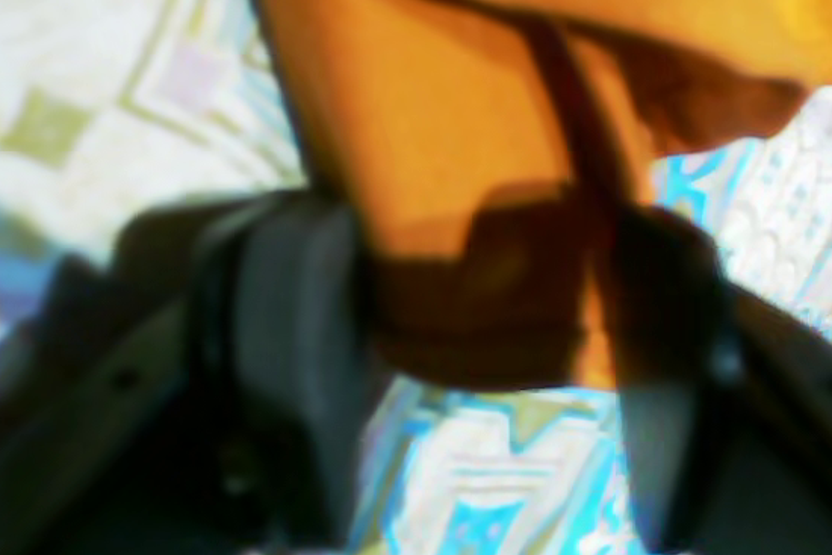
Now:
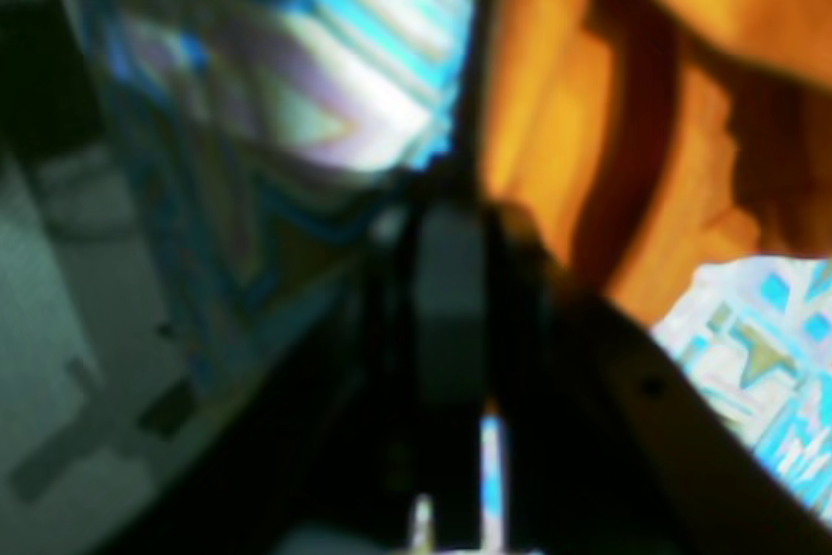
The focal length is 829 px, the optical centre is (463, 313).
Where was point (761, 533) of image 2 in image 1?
on the gripper
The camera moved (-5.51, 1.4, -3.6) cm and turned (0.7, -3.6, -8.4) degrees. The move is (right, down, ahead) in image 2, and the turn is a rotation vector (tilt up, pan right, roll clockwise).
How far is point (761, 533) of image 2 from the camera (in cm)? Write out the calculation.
Match in image 1: it moves with the camera, so can't triangulate
Depth ~ 6.4 cm
